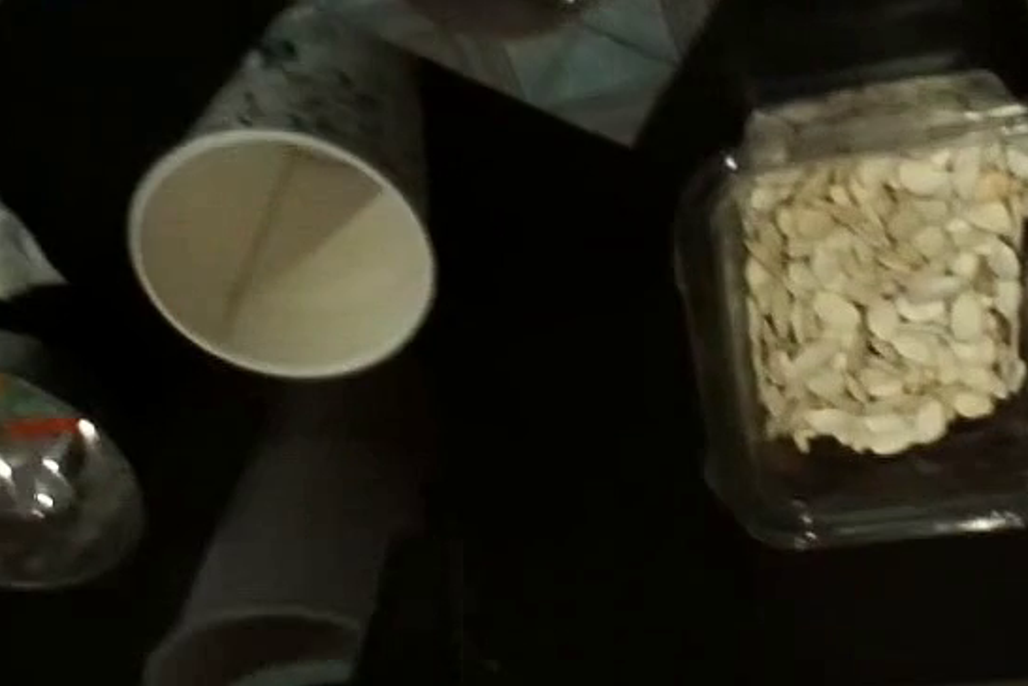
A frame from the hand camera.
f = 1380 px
Tell me the distance from the camera to the paper cup at (281, 251). Answer: It's 469 mm away.
I'd like to know the width of the paper cup at (281, 251). Answer: Looks like 84 mm.
